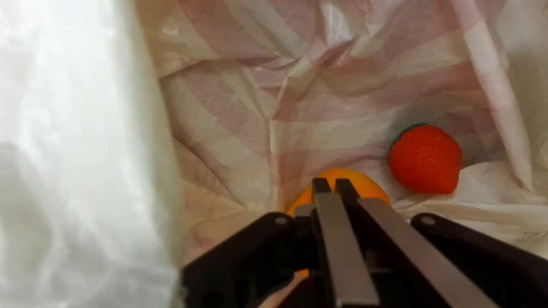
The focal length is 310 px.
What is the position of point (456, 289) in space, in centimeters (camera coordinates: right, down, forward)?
(4.3, 3.2, 7.5)

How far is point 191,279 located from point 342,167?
16.9cm

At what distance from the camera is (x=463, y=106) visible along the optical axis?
0.217 meters

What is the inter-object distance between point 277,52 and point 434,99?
0.112 meters

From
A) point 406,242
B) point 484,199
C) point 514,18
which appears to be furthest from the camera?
point 484,199

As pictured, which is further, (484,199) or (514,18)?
(484,199)

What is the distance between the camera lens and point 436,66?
0.672 ft

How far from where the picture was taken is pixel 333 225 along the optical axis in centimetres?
11.0

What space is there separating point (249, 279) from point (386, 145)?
0.165 meters

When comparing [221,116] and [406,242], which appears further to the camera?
[221,116]

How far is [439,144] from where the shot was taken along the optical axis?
20.1 cm

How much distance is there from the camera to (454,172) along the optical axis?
0.207 metres

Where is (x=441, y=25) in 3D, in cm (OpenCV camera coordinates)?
(10.3, -8.1, 19.5)

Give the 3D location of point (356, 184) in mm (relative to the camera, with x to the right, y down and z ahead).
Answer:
(51, 18, 196)

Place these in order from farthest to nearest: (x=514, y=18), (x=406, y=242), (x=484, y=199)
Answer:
(x=484, y=199) → (x=514, y=18) → (x=406, y=242)

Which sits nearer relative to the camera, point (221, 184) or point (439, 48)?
point (439, 48)

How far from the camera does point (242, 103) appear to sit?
0.217m

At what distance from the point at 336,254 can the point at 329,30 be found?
15.0 cm

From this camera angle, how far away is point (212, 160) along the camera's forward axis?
235mm

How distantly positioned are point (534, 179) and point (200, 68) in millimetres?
246

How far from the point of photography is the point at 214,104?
0.714ft

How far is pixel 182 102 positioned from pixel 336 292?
178mm

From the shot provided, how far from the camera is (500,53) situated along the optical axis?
0.198 m
